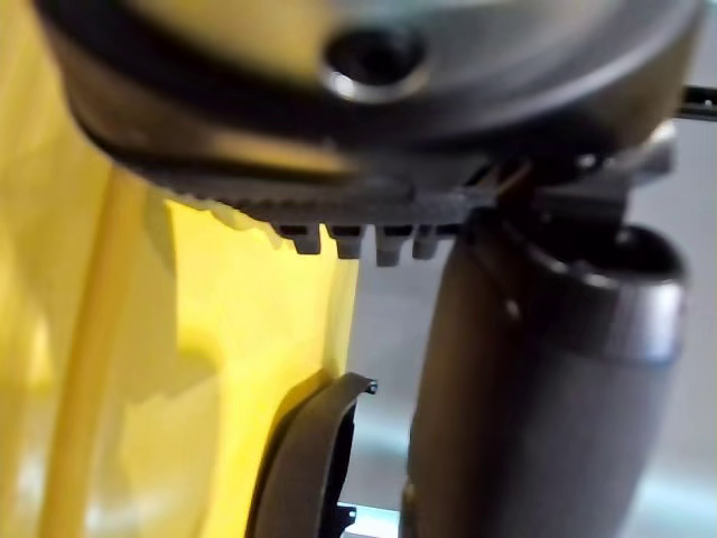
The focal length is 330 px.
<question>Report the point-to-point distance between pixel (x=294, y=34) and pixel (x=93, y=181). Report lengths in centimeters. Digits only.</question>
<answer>6.5</answer>
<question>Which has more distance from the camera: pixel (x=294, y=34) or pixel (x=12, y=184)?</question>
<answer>pixel (x=12, y=184)</answer>
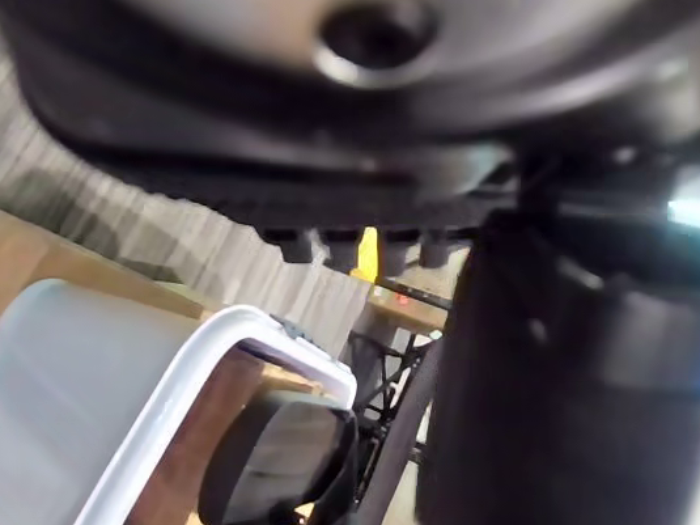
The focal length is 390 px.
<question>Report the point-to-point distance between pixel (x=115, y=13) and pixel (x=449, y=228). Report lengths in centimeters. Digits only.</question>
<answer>5.6</answer>
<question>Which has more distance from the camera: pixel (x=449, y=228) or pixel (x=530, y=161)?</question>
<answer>pixel (x=449, y=228)</answer>
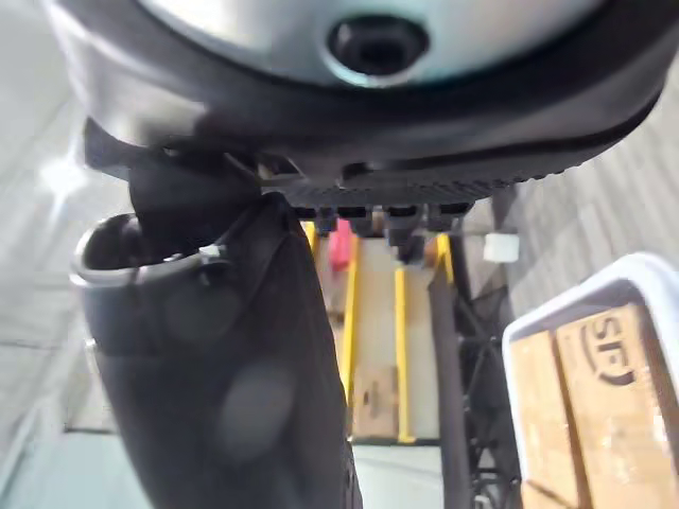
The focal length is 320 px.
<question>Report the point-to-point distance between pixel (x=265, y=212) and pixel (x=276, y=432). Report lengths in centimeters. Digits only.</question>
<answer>4.4</answer>
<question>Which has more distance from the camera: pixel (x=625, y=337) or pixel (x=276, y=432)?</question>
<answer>pixel (x=625, y=337)</answer>
